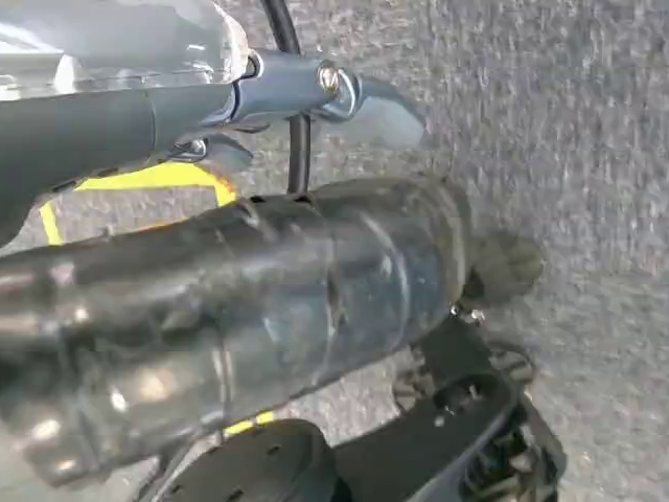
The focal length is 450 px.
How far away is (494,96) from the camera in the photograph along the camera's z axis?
2.017 ft

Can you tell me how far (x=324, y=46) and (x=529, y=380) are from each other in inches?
24.11

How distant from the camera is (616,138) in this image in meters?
0.581

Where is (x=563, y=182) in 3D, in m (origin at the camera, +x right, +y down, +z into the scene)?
(0.309, -0.093, 0.624)

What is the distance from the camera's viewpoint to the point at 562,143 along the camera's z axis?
60.6 cm

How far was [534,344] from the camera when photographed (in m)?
0.727

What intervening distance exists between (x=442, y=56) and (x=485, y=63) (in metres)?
0.057

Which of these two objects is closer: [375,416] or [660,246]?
[660,246]

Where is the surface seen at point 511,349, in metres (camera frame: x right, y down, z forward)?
(0.286, 0.161, 0.743)

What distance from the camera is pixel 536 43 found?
0.574m

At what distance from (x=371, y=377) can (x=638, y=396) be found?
0.430m

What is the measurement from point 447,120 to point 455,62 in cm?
7.8

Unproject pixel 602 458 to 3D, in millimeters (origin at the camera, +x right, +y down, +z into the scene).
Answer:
(441, 343, 760)

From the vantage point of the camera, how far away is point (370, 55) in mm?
655

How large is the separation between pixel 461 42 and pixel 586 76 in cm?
16.0

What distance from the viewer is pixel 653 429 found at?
707 mm

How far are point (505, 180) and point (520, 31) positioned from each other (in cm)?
19.1

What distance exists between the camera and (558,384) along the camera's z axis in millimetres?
735

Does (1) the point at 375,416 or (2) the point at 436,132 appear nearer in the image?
(2) the point at 436,132

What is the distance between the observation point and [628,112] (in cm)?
56.7

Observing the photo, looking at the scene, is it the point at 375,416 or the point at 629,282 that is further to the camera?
the point at 375,416
